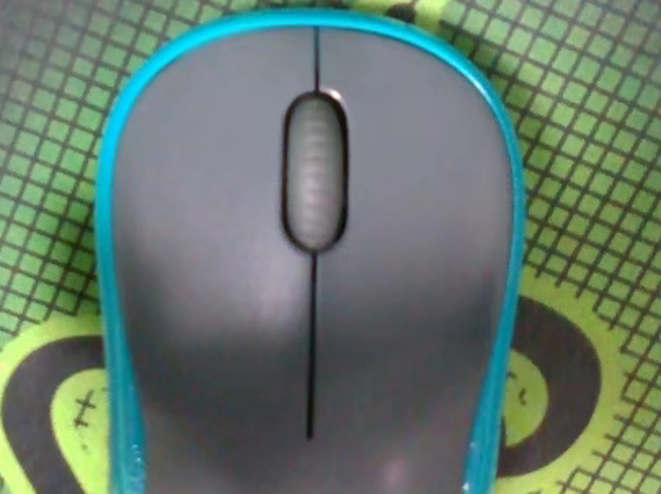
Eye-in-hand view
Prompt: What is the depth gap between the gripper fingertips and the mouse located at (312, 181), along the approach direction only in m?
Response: ~0.011 m

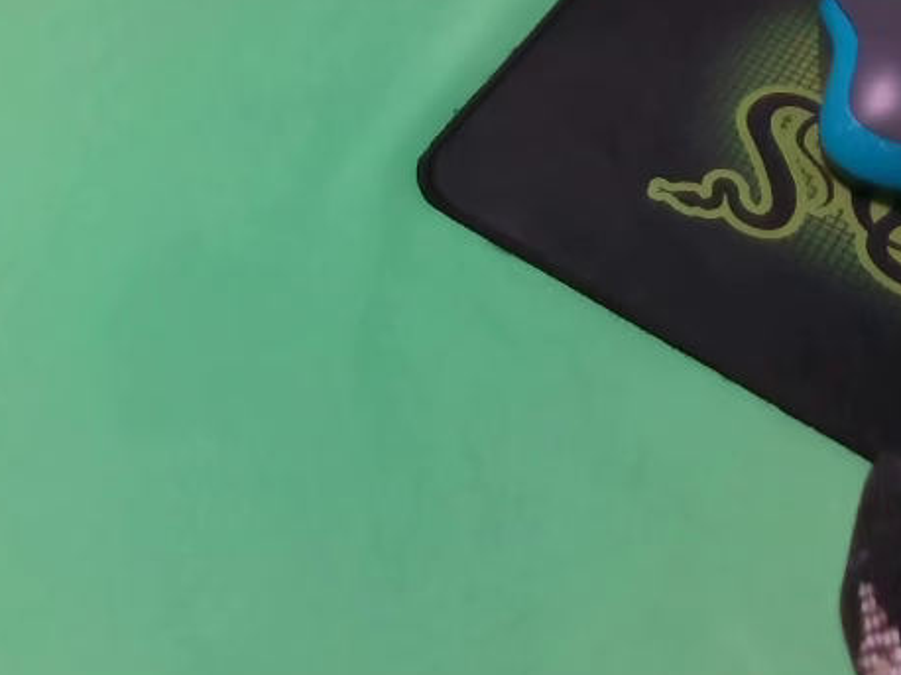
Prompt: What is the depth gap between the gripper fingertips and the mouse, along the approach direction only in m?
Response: ~0.316 m

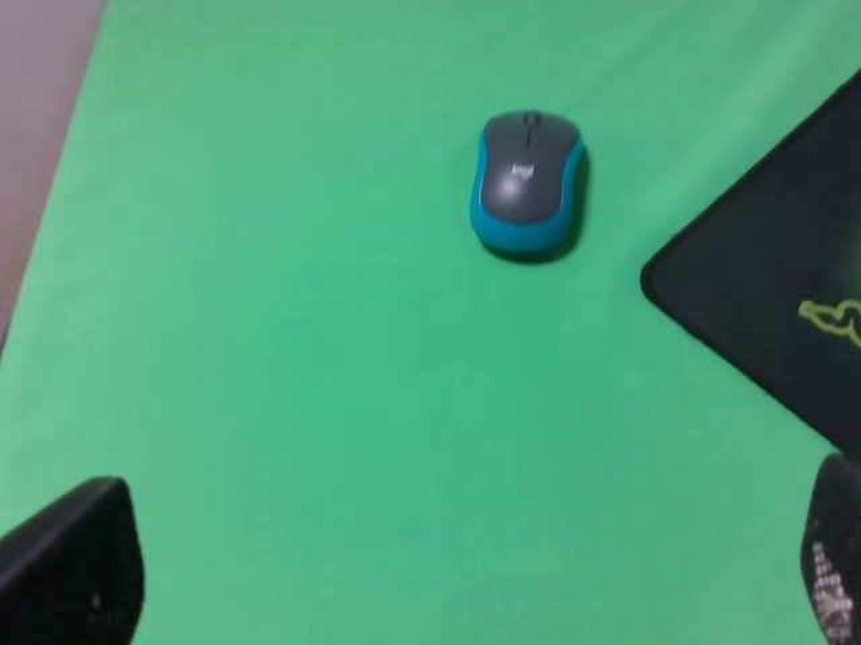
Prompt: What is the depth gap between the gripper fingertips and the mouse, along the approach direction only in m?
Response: ~0.337 m

